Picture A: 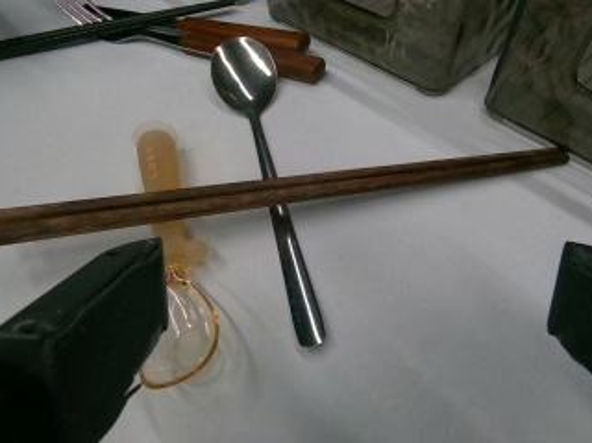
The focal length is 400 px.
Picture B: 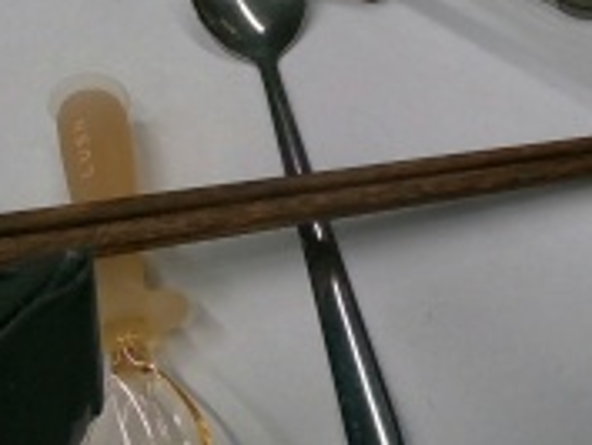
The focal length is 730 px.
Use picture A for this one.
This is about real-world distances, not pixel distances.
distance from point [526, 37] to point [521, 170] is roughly 0.057 m
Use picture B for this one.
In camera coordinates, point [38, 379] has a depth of 0.075 m.
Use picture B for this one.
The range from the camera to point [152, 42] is 0.233 m.
